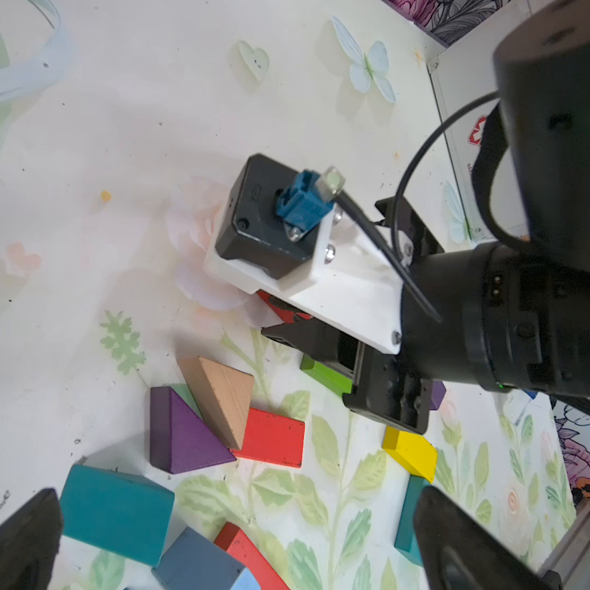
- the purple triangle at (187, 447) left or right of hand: left
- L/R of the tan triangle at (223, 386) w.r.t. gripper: left
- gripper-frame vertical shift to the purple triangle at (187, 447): down 6.1 cm
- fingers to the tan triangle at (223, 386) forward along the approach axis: 10.6 cm
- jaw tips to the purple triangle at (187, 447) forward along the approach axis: 7.7 cm
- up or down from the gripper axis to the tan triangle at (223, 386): down
